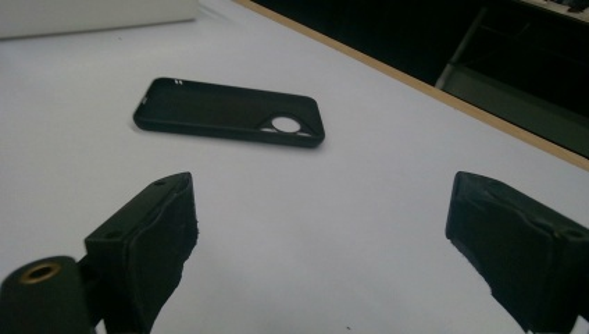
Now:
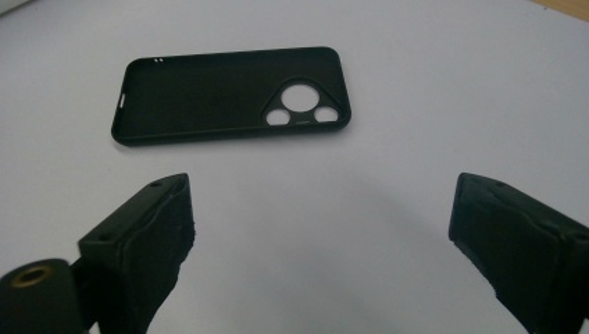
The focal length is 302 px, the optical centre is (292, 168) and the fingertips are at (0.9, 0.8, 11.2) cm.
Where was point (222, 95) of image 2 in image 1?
[226, 111]
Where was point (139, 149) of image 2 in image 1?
[152, 133]
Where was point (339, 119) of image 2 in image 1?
[315, 140]
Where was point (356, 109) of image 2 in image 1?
[328, 136]
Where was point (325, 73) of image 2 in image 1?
[306, 113]
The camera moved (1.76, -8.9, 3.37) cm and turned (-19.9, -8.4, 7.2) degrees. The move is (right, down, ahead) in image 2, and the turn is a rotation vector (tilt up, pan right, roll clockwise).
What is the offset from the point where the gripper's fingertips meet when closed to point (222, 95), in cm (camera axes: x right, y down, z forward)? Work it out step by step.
Match in image 1: (226, 111)
Lens distortion: small
With the camera's turn undone = (226, 111) rotated by (19.9, 8.4, -7.2) degrees = (252, 0)
Disparity in y = 0 − 95 = -95 px
Pixels from centre = 0 − 168 = -168 px
Depth = (focal length × move down − pixels from centre × move ahead) ÷ disparity = (302 × (-8.9) − (-168) × 3.37) ÷ (-95) = (-2687.8 − (-566.16)) ÷ (-95) = -2121.64 ÷ (-95) = 22.3 cm
Right of the camera = (x − centre x) × depth ÷ focal length = (222 − 292) × 22.3 ÷ 302 = -5.2 cm
Down from the camera = (y − centre y) × depth ÷ focal length = (95 − 168) × 22.3 ÷ 302 = -5.4 cm
Offset = (right, down, depth) − fingertips = (-5.2, -5.4, 22.3) − (0.9, 0.8, 11.2) = (-6.1, -6.2, 11.1) cm
Is that point where the fingertips would close? no
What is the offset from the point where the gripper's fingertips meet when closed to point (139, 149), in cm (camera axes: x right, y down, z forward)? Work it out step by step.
Match in image 1: (152, 133)
Lens distortion: small
With the camera's turn undone = (152, 133) rotated by (19.9, 8.4, -7.2) degrees = (183, 40)
Disparity in y = 40 − 149 = -109 px
Pixels from centre = 40 − 168 = -128 px
Depth = (focal length × move down − pixels from centre × move ahead) ÷ disparity = (302 × (-8.9) − (-128) × 3.37) ÷ (-109) = (-2687.8 − (-431.36)) ÷ (-109) = -2256.44 ÷ (-109) = 20.7 cm
Right of the camera = (x − centre x) × depth ÷ focal length = (139 − 292) × 20.7 ÷ 302 = -10.5 cm
Down from the camera = (y − centre y) × depth ÷ focal length = (149 − 168) × 20.7 ÷ 302 = -1.3 cm
Offset = (right, down, depth) − fingertips = (-10.5, -1.3, 20.7) − (0.9, 0.8, 11.2) = (-11.4, -2.1, 9.5) cm
Is that point where the fingertips would close? no
